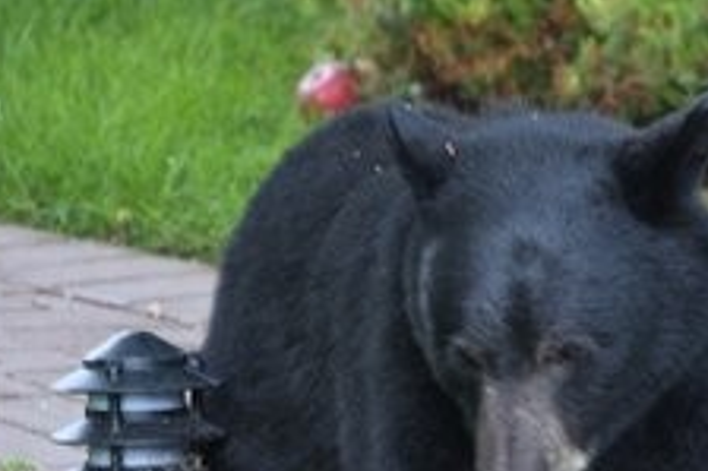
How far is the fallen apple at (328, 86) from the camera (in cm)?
2118.7
